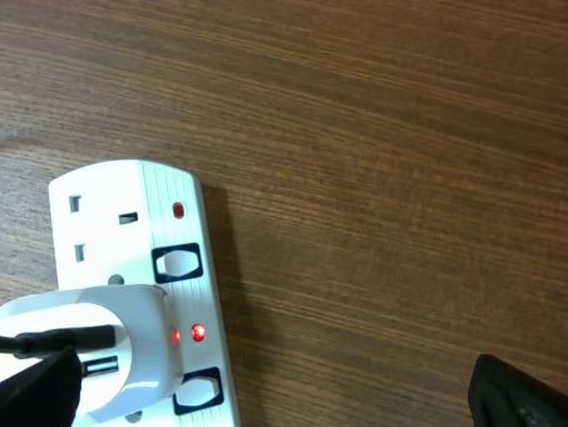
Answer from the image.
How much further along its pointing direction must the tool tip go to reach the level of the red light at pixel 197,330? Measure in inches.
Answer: 2.7 inches.
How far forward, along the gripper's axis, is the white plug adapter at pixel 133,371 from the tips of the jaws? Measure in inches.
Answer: 1.3 inches.
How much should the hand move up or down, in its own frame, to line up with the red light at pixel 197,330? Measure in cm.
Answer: Down: 4.3 centimetres.
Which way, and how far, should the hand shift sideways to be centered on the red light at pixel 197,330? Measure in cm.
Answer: Left: 3.4 centimetres.
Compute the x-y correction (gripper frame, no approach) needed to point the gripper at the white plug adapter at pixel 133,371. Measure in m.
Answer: Left: 0.048 metres and down: 0.031 metres.
